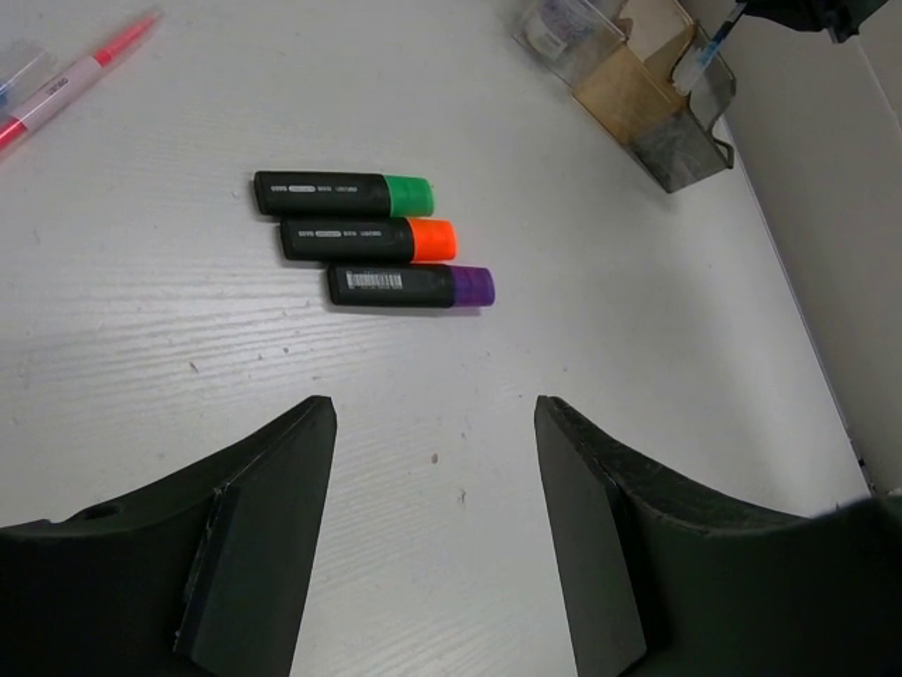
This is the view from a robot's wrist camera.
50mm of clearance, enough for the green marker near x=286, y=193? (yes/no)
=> Yes.
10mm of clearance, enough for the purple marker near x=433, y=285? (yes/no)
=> No.
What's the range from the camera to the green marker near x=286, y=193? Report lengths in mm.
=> Roughly 283mm.
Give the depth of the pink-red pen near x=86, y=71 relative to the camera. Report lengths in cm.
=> 24.7cm from the camera.
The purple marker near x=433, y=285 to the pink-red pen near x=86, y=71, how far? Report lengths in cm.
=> Best guess: 19.2cm.
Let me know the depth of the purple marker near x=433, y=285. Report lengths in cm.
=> Roughly 31.8cm from the viewpoint.
